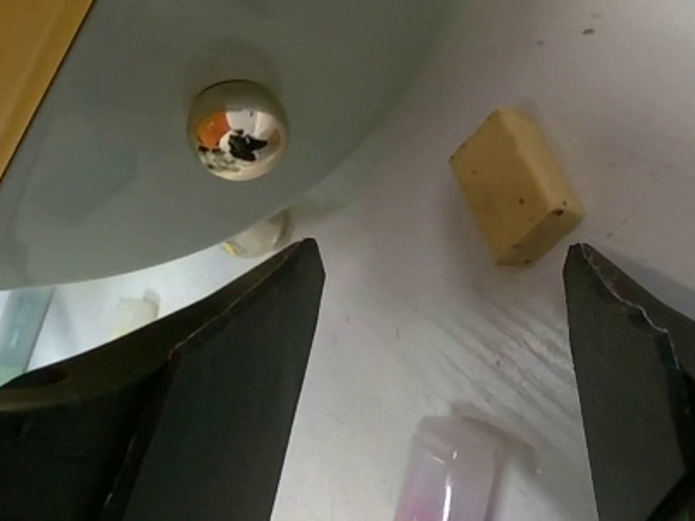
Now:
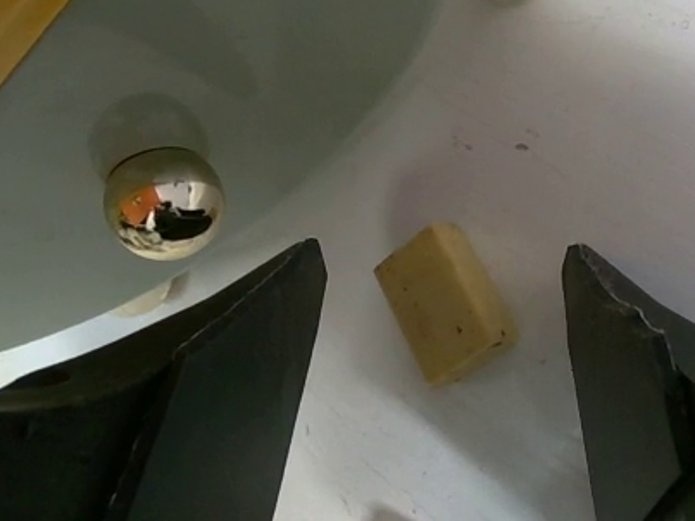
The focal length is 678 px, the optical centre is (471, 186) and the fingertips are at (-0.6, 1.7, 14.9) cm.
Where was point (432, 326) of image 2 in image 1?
[497, 203]
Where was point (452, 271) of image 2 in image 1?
[515, 147]
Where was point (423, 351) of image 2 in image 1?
[488, 226]
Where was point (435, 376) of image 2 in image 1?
[499, 249]
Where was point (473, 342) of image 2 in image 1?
[534, 210]
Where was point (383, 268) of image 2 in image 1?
[456, 156]
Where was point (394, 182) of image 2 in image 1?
[472, 85]
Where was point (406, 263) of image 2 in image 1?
[475, 148]
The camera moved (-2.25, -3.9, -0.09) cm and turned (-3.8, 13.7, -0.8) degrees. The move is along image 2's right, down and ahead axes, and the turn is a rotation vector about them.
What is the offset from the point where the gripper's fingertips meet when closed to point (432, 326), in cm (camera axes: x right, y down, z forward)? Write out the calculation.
In image 1: (497, 203)
Lens distortion: small
Without the rotation = (497, 203) rotated by (3.8, -13.7, 0.8) degrees = (333, 157)
Parallax in y = 157 - 326 = -169 px
Pixels from centre = 157 - 186 = -29 px
Depth = (focal length × move down - pixels from centre × move ahead) / parallax = (678 × (-3.9) - (-29) × (-0.09)) / (-169) = (-2644.2 - 2.61) / (-169) = -2646.81 / (-169) = 15.7 cm
Right of the camera = (x - centre x) × depth / focal length = (432 - 471) × 15.7 / 678 = -0.9 cm
Down from the camera = (y - centre y) × depth / focal length = (326 - 186) × 15.7 / 678 = 3.2 cm
Offset = (right, down, depth) - fingertips = (-0.9, 3.2, 15.7) - (-0.6, 1.7, 14.9) = (-0.3, 1.5, 0.8) cm
Would closing now pinch that exact spot? maybe
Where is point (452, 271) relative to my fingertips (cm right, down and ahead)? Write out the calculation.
In image 1: (515, 147)
Lens distortion: small
Without the rotation = (515, 147) rotated by (3.8, -13.7, 0.8) degrees = (352, 100)
Parallax in y = 100 - 271 = -171 px
Pixels from centre = 100 - 186 = -86 px
Depth = (focal length × move down - pixels from centre × move ahead) / parallax = (678 × (-3.9) - (-86) × (-0.09)) / (-171) = (-2644.2 - 7.74) / (-171) = -2651.94 / (-171) = 15.5 cm
Right of the camera = (x - centre x) × depth / focal length = (452 - 471) × 15.5 / 678 = -0.4 cm
Down from the camera = (y - centre y) × depth / focal length = (271 - 186) × 15.5 / 678 = 1.9 cm
Offset = (right, down, depth) - fingertips = (-0.4, 1.9, 15.5) - (-0.6, 1.7, 14.9) = (0.2, 0.2, 0.6) cm
Would closing now pinch that exact spot? yes
